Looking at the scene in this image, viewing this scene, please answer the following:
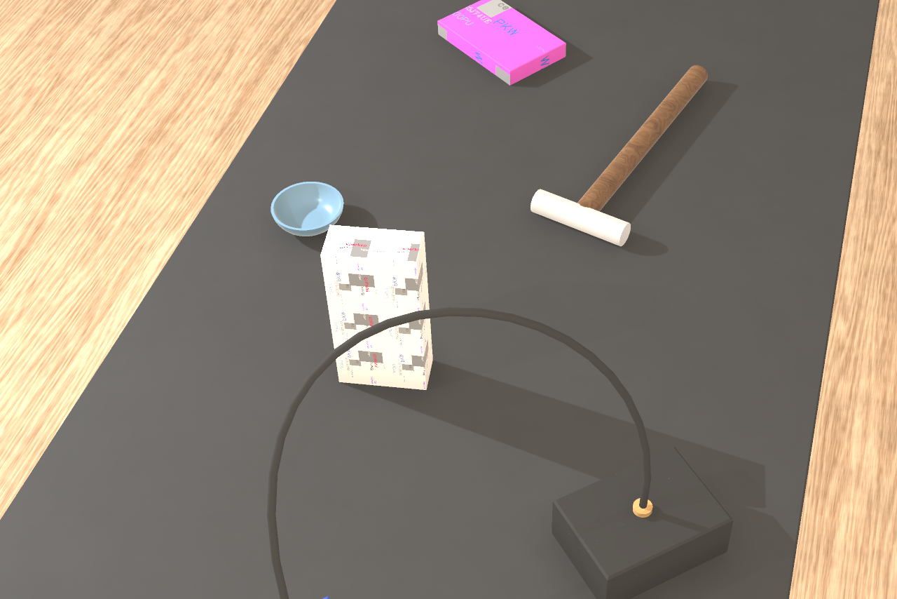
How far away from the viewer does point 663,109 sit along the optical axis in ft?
5.093

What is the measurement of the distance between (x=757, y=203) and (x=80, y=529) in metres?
0.795

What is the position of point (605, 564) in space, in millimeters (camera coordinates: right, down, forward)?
(130, 219, 1094)

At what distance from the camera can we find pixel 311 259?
1.435 metres

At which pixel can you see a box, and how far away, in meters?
(502,39), 1.669 meters

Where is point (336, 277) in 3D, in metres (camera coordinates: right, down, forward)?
(-0.102, -0.020, 1.203)

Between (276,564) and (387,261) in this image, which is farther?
(387,261)

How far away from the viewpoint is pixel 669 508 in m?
1.130

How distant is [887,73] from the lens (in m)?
3.095

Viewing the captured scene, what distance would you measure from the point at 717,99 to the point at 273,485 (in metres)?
0.852

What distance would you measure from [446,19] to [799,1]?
467 mm

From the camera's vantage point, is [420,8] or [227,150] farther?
[227,150]

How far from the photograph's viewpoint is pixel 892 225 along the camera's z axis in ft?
8.982

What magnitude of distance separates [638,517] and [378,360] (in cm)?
30.3

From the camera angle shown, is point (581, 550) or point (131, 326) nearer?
point (581, 550)

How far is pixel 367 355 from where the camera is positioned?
1274 mm

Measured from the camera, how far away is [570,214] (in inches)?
56.57

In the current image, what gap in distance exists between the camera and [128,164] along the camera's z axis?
2968 millimetres
